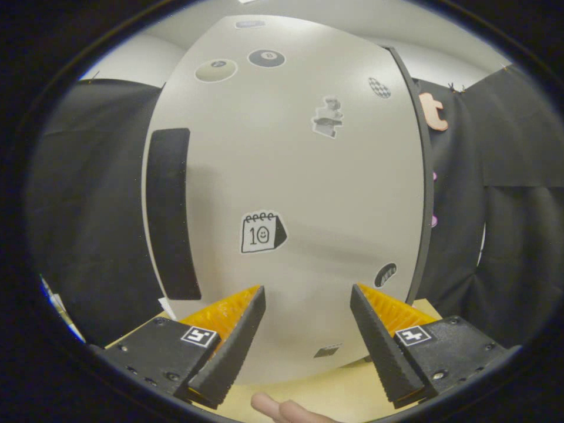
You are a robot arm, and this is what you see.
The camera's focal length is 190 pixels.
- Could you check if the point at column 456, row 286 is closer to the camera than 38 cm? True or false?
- False
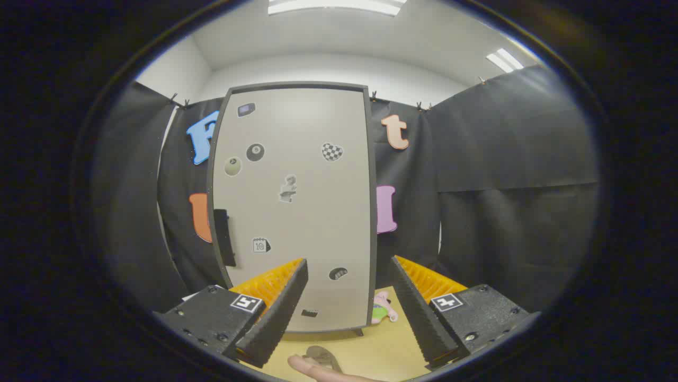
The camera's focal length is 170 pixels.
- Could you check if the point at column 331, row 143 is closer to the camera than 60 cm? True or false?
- True
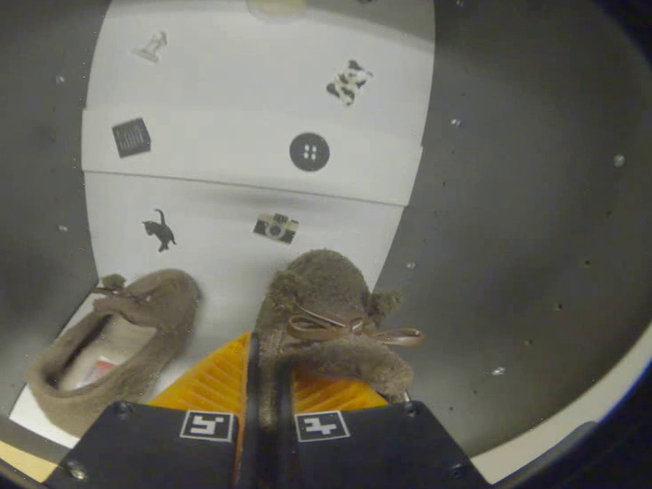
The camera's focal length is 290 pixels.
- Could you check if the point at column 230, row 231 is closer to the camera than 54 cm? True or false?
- True
